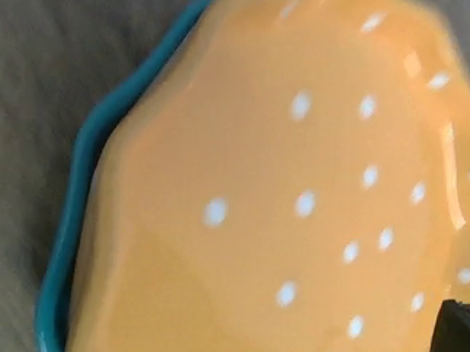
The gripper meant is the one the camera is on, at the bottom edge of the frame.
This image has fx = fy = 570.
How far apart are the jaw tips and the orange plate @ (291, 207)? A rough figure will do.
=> About 10cm
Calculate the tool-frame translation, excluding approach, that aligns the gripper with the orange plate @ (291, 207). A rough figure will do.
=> Right: 3cm / down: 3cm
